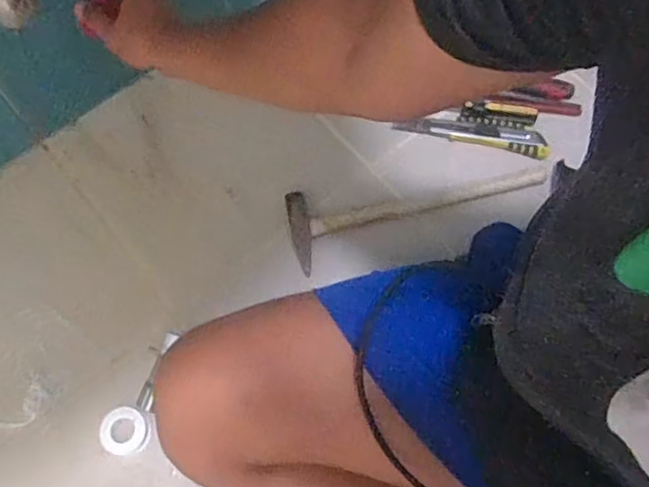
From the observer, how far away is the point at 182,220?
29.94 inches

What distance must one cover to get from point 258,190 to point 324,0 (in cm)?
36.9

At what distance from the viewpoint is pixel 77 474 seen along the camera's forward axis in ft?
2.064

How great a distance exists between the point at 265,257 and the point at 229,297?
0.218ft

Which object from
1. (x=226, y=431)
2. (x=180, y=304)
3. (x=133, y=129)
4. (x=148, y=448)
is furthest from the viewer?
(x=133, y=129)

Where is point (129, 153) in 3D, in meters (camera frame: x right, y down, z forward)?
(-0.257, -0.118, 0.787)

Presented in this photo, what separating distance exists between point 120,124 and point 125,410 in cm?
37.6

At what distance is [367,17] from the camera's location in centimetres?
40.3

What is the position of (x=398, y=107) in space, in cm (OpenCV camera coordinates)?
(4.9, -9.1, 40.3)

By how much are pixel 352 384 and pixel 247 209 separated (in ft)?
1.056

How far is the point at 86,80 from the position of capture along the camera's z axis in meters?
0.773

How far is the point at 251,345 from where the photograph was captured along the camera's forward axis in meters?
0.521

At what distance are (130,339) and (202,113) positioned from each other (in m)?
0.308

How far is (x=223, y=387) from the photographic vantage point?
1.623ft

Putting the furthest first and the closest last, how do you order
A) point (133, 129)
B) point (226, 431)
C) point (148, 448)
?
point (133, 129) → point (148, 448) → point (226, 431)

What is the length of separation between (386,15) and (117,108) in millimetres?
516

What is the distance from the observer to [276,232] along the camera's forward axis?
74.6 cm

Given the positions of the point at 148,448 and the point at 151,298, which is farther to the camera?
the point at 151,298

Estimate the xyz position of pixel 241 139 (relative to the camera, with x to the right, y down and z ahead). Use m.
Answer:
(-0.109, -0.136, 0.786)

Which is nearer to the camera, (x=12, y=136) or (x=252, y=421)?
(x=252, y=421)

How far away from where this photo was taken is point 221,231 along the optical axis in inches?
29.66

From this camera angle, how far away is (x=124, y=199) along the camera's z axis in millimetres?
768

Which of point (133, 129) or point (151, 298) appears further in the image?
point (133, 129)
